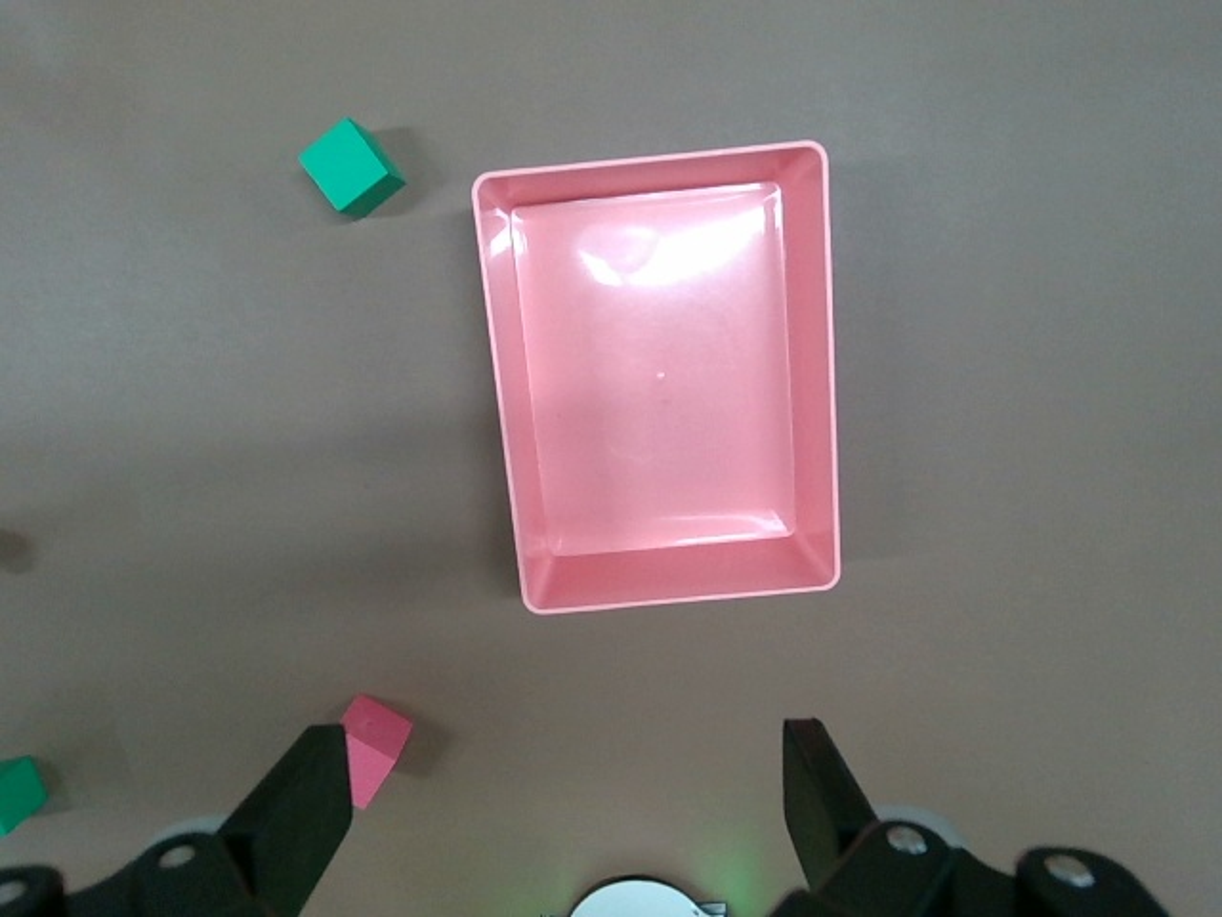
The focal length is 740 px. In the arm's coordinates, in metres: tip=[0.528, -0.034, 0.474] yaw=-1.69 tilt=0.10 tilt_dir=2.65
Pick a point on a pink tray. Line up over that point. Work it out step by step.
Pink tray: at (820, 363)
Going straight down, the gripper lands at: (617, 416)
Error right in the picture ≈ 0.150 m
Error up in the picture ≈ 0.050 m
Picture right, in the arm's axes = (cos(yaw), sin(yaw)) = (cos(-1.69), sin(-1.69)) = (-0.119, -0.993)
Picture up, in the arm's axes = (-sin(yaw), cos(yaw)) = (0.993, -0.119)
Move = error right × picture right + error up × picture up = 0.150 × (-0.119, -0.993) + 0.050 × (0.993, -0.119) = (0.032, -0.155) m
New position = tip + move = (0.528, -0.034) + (0.032, -0.155) = (0.560, -0.189) m
Distance to move = √(0.032² + (-0.155)²) = 0.158 m
Lined up before the move (within 0.02 m)? 0.158 ≥ 0.02, so no
